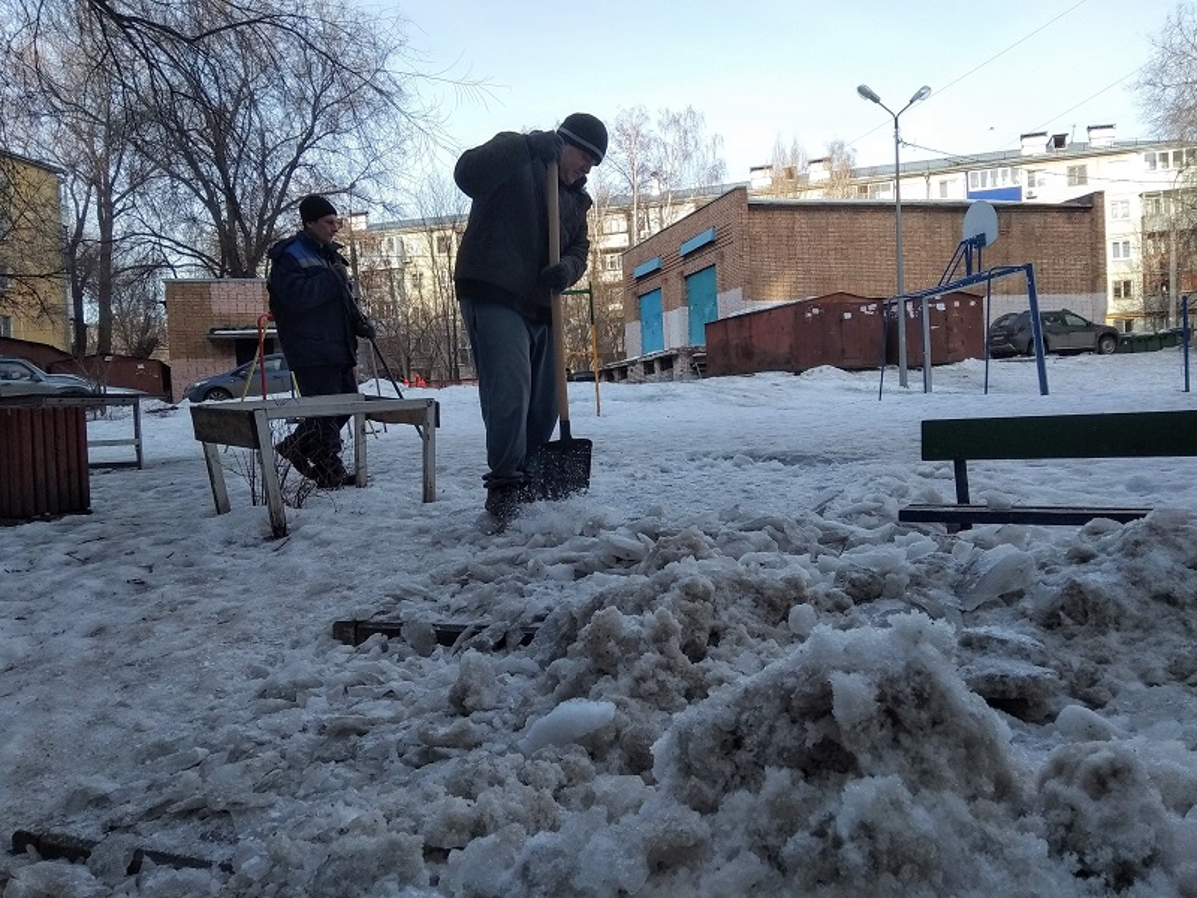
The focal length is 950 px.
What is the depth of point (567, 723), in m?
1.865
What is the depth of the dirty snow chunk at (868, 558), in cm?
263.9
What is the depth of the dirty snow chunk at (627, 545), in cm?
312.9
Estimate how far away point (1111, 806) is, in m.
1.285
